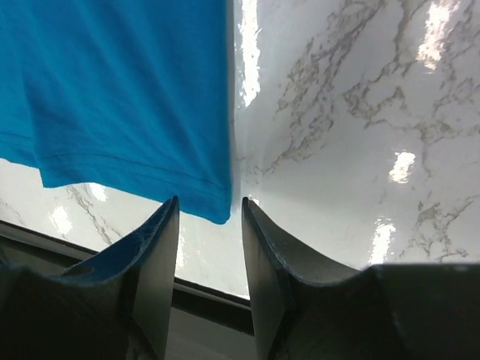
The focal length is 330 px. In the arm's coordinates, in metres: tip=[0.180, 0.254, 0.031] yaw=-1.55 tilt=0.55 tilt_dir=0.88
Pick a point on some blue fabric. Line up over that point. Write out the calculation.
Blue fabric: pixel (88, 72)
Spot straight below the gripper: (224, 186)
Offset right in the image ≈ -0.074 m
Offset up in the image ≈ 0.050 m
Image right, in the arm's axes = (cos(yaw), sin(yaw)) = (cos(-1.55), sin(-1.55)) = (0.021, -1.000)
Image up, in the arm's axes = (-sin(yaw), cos(yaw)) = (1.000, 0.021)
Move = offset right × image right + offset up × image up = -0.074 × (0.021, -1.000) + 0.050 × (1.000, 0.021) = (0.048, 0.075) m
Goal = tip + move = (0.180, 0.254) + (0.048, 0.075) = (0.228, 0.329) m
Length of the move = √(0.048² + 0.075²) = 0.089 m
Lined up to begin with (within 0.02 m)? 0.089 ≥ 0.02, so no
